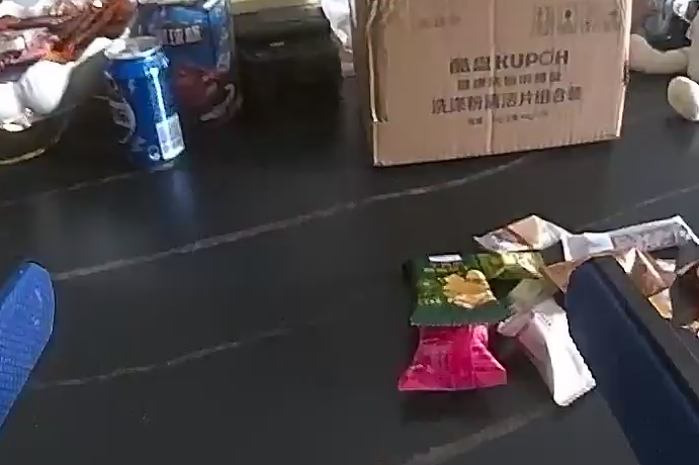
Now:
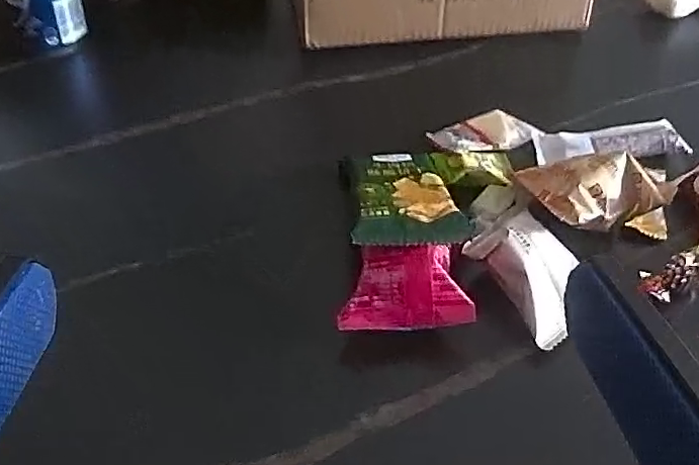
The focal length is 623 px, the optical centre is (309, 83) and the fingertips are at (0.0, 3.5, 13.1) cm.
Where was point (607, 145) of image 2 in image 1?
[624, 241]
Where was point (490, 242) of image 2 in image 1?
[519, 322]
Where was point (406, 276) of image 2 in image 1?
[452, 349]
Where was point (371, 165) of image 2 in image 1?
[428, 264]
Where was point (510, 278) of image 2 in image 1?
[535, 350]
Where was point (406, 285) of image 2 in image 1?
[451, 356]
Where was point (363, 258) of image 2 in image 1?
[419, 336]
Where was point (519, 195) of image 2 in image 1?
[547, 286]
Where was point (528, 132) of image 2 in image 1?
[558, 234]
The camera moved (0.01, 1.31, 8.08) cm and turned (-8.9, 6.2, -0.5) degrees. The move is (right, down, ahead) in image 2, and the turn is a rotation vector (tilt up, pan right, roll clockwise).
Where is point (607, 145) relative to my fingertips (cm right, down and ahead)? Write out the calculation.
Same point in image 1: (624, 241)
Lens distortion: too large to triangulate
Depth by eye ≈ 33.2 cm
Right of the camera ≈ 17.4 cm
Down from the camera ≈ 3.6 cm
Offset = (right, down, depth) − fingertips = (17.4, 3.6, 33.2) − (0.0, 3.5, 13.1) = (17.4, 0.1, 20.1) cm
Between the fingers? no
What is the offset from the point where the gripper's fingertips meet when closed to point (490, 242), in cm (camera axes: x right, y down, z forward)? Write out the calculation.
Same point in image 1: (519, 322)
Lens distortion: too large to triangulate
Depth by eye ≈ 26.5 cm
Right of the camera ≈ 8.1 cm
Down from the camera ≈ 7.1 cm
Offset = (right, down, depth) − fingertips = (8.1, 7.1, 26.5) − (0.0, 3.5, 13.1) = (8.1, 3.6, 13.4) cm
Between the fingers? no
